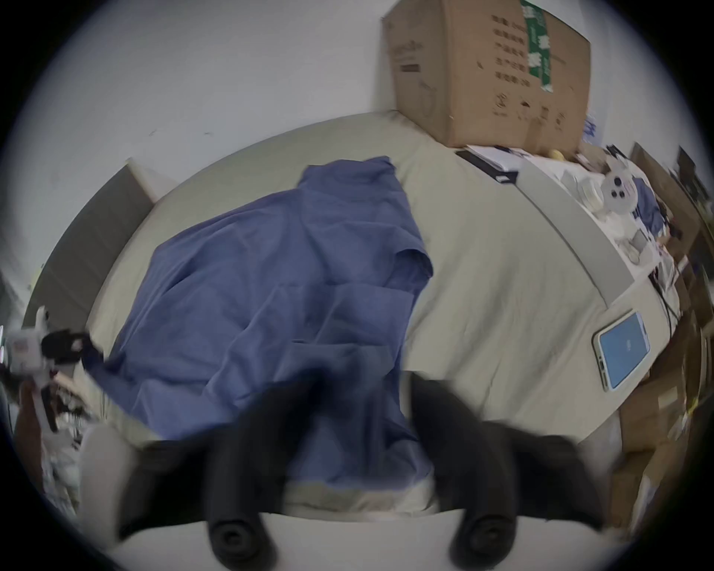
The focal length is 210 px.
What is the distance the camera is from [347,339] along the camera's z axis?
19.6 centimetres

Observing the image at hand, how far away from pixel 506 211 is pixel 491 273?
139 mm

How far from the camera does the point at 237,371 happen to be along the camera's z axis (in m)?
0.192

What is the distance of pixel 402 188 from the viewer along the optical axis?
0.305 metres

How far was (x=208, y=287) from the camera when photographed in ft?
0.855

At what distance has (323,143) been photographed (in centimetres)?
53.1

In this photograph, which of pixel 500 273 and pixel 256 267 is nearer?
pixel 500 273

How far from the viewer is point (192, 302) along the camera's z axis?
9.94 inches

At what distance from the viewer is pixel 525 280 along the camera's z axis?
0.632 feet

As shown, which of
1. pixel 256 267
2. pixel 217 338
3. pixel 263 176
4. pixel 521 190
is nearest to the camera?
pixel 217 338

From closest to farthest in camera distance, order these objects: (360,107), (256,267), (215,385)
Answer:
1. (215,385)
2. (256,267)
3. (360,107)

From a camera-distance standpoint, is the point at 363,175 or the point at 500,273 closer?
the point at 500,273

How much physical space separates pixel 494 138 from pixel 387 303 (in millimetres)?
548

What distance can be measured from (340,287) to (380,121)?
2.385 feet

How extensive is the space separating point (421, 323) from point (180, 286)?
36.8 cm

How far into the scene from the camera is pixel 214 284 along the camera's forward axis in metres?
0.260

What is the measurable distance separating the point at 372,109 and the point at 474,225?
0.918 meters

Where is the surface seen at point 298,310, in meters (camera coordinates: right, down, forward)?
(-0.066, 0.028, 0.231)

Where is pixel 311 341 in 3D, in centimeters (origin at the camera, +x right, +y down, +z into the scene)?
(-4.6, 5.7, 21.0)

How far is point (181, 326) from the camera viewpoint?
0.764 ft

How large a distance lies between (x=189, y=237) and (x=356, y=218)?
361 millimetres

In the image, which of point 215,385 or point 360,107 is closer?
point 215,385

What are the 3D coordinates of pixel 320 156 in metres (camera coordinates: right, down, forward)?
(-0.091, -0.327, 0.465)
